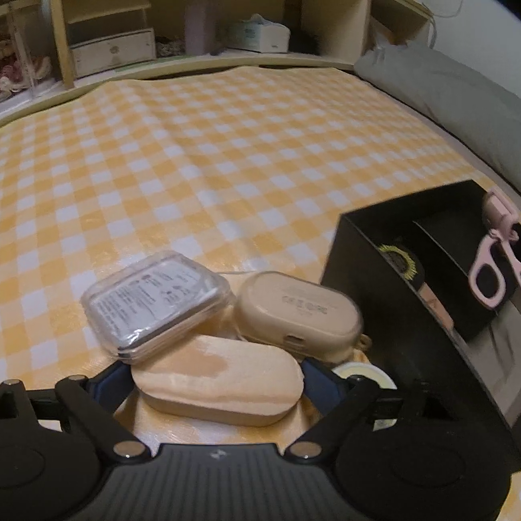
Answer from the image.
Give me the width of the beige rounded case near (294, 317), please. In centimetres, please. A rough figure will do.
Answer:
4
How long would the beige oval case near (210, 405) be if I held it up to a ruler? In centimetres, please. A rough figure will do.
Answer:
8
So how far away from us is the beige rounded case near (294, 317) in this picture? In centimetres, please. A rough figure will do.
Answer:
15
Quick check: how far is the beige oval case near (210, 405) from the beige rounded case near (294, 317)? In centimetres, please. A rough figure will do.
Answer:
6
